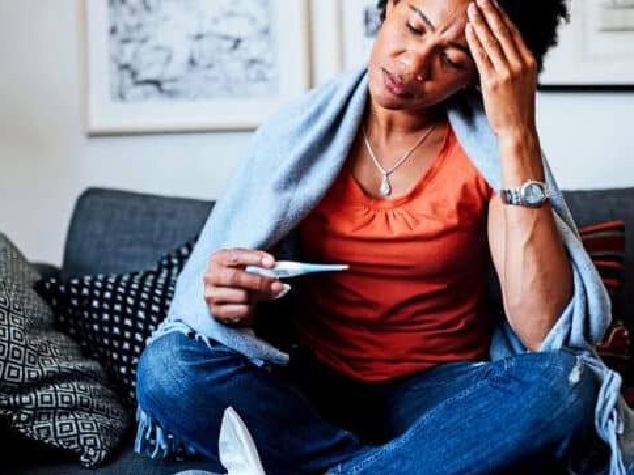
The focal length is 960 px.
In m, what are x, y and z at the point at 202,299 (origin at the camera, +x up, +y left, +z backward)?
(-0.10, 0.18, -1.52)

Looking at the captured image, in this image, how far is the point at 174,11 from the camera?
2382 mm

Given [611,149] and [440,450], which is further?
[611,149]

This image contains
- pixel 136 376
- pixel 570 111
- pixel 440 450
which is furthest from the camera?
pixel 570 111

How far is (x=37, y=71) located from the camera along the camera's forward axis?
2.42 meters

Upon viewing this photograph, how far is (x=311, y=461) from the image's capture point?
1.47 metres

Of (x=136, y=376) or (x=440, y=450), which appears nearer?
(x=440, y=450)

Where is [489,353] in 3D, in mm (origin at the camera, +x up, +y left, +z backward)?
(-209, -308, -1717)

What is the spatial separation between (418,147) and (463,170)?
0.11 m

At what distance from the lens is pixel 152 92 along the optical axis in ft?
7.86

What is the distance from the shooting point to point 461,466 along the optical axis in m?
1.34

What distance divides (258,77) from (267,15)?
16cm

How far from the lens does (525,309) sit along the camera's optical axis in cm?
155

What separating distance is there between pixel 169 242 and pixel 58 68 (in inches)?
25.6

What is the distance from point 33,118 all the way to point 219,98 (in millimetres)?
472

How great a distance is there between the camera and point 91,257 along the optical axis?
2.08 m

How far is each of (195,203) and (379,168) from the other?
0.56m

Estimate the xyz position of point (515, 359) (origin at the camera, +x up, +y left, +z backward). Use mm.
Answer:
(-184, -299, -1446)

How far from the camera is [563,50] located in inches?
93.3

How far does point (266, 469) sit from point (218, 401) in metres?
0.13

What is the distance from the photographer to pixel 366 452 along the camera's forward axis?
4.78 feet

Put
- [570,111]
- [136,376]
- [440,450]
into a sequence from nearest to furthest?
[440,450] < [136,376] < [570,111]

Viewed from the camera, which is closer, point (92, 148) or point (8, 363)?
point (8, 363)
